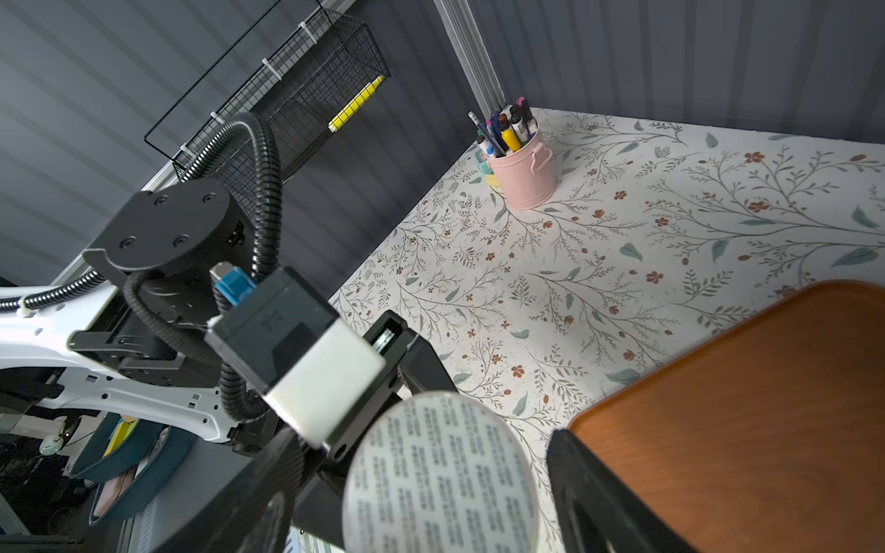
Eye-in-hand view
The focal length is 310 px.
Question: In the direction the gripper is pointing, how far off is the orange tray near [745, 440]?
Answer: 4.7 inches

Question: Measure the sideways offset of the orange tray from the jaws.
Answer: 10.8 inches right

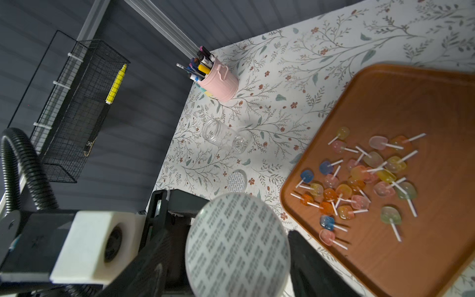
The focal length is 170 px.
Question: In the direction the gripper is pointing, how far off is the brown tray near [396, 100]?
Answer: 8.5 inches

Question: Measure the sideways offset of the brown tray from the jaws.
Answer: 10.8 inches right

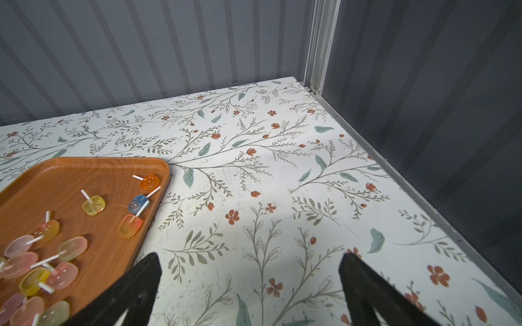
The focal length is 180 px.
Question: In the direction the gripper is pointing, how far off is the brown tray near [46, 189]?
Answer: 5.6 inches

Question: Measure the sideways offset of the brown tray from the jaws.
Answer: 11.2 inches left

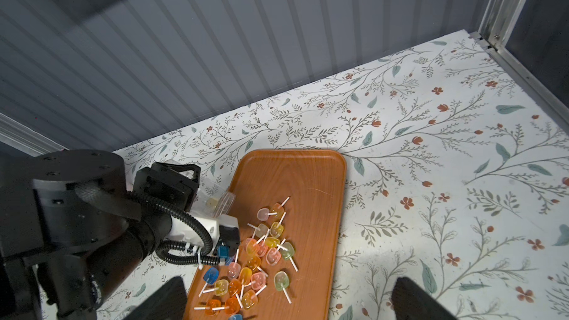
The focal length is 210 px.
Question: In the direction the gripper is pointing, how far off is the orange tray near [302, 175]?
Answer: 10.9 inches

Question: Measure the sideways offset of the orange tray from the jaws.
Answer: 0.6 inches right

